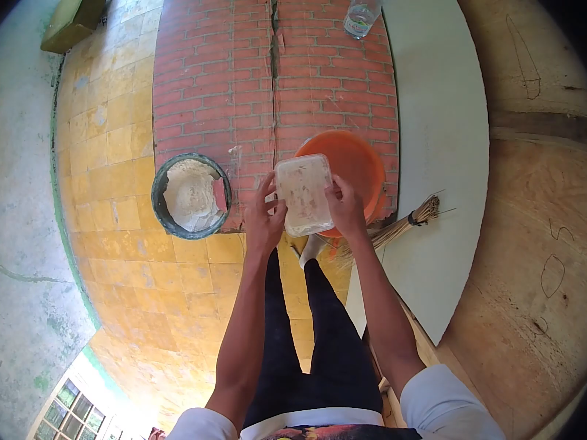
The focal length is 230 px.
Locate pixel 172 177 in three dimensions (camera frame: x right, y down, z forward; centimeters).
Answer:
(-37.2, -13.6, 62.2)

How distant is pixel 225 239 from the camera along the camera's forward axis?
116.5 centimetres

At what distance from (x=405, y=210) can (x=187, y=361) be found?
1823 mm

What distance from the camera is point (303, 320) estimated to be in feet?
4.303

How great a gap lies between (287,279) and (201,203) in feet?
2.402

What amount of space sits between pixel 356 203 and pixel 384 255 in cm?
48.5

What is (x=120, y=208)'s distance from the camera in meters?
1.029

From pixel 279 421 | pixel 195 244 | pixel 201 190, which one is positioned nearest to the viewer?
pixel 279 421

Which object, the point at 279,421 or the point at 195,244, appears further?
the point at 195,244

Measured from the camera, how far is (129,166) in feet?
3.182

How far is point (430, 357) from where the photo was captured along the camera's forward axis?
1.521 feet

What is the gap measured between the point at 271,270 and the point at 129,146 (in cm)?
100.3

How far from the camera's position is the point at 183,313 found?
125.3 cm

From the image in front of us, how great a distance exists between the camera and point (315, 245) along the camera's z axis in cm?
110.6

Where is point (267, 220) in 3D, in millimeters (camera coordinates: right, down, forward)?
(-48, 2, 415)

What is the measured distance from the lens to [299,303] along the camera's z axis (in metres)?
1.273

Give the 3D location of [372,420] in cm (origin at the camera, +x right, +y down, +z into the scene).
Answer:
(18.8, 43.8, 32.5)

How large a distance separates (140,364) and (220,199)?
6.409 feet

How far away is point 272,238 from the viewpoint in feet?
1.336

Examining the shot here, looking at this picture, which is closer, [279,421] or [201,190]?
[279,421]

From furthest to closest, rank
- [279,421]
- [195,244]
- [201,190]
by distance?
[195,244], [201,190], [279,421]

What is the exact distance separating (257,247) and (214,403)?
0.938 ft

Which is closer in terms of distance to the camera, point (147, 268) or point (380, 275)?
point (380, 275)
